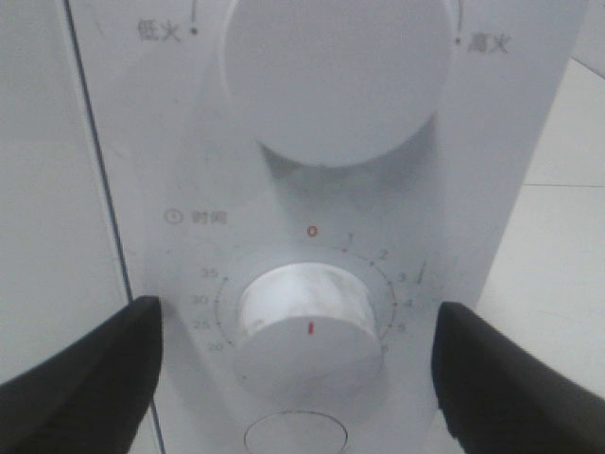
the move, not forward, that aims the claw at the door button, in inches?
Roughly 0.1 in to the left and 2.3 in down.

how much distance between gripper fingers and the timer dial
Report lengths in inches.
About 0.5 in from the timer dial.

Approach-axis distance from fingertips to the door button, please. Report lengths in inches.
It's 0.8 in.

